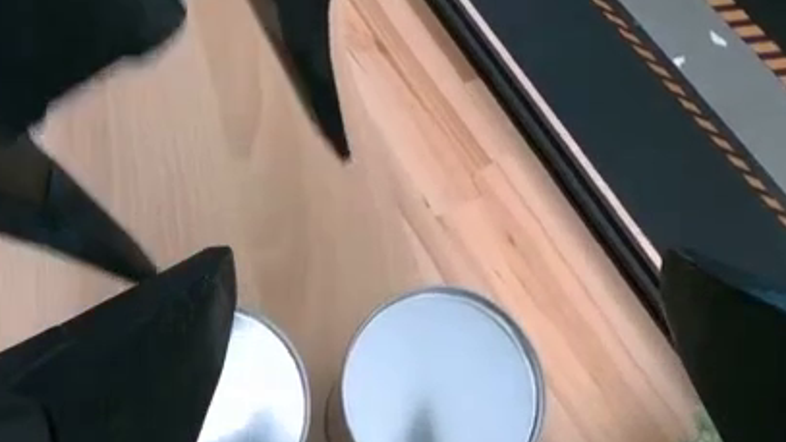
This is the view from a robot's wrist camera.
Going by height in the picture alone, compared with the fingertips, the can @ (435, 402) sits lower.
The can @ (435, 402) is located 11.1 centimeters from the end effector's fingertips.
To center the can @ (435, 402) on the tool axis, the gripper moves 0.1 centimeters right and 8.8 centimeters down.
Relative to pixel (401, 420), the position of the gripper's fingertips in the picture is higher.
